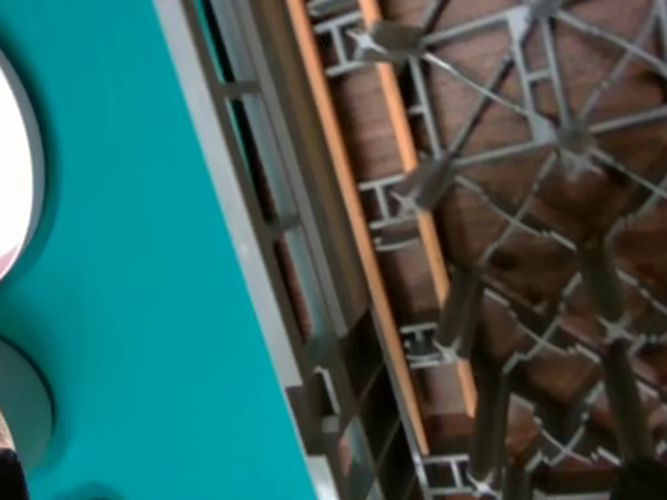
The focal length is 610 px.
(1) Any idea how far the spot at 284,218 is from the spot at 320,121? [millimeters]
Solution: 64mm
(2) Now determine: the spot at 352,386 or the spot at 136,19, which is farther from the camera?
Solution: the spot at 136,19
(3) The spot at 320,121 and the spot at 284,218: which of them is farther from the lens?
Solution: the spot at 320,121
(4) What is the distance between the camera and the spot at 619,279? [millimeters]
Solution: 265mm
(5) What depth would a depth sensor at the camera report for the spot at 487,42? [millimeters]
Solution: 259mm
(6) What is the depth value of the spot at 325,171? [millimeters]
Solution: 273mm
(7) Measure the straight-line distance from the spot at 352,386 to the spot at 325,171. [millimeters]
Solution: 94mm
